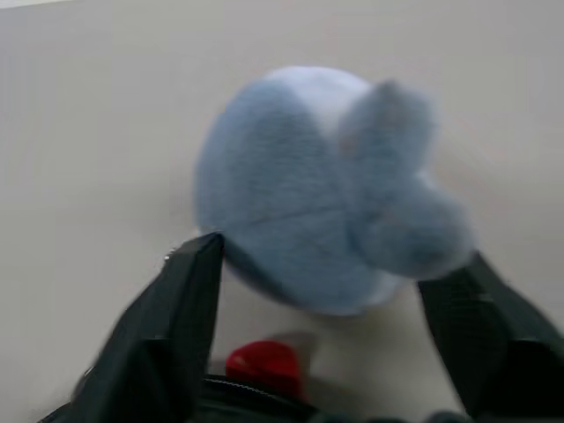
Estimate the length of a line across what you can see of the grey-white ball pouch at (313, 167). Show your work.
Actual size ≈ 6.8 cm
Endpoints: (281, 69), (361, 309)
Size in the image = √((361 - 281)² + (309 - 69)²) = 253 px
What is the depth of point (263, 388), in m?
0.10
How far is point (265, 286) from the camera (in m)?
0.10
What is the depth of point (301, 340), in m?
0.12
